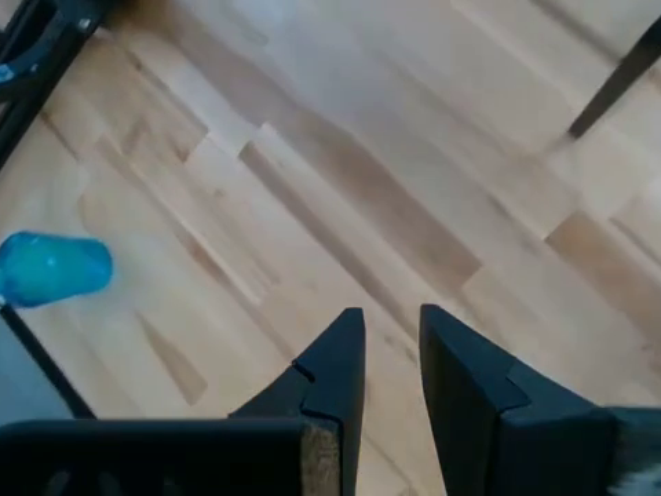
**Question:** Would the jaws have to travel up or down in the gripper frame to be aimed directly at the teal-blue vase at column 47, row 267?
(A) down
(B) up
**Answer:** (A) down

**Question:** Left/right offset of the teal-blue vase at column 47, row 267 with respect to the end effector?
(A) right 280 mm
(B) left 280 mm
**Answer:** (B) left 280 mm

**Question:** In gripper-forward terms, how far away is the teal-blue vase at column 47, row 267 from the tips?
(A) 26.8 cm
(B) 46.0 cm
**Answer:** (A) 26.8 cm

